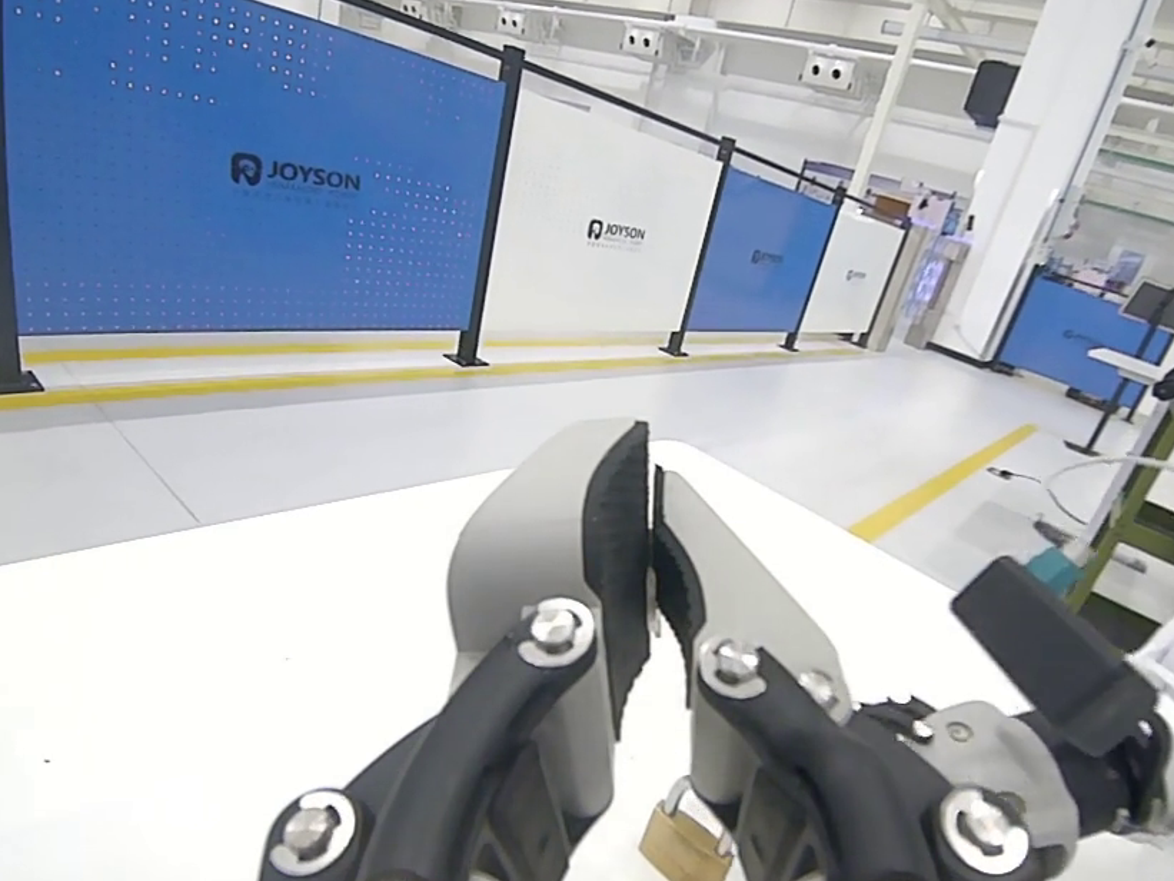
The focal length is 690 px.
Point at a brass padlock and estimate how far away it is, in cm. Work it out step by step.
Position in the image: (685, 853)
Opposite edges: (653, 808), (728, 871)
Size in pixels = √((728 - 653)² + (871 - 808)²) = 98 px
True size ≈ 4.6 cm
Depth = focal length × true size / size in pixels = 690 × 4.6 / 98 = 32.4 cm
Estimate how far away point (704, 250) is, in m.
3.693
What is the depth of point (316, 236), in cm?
212.7
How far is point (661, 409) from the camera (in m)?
2.881
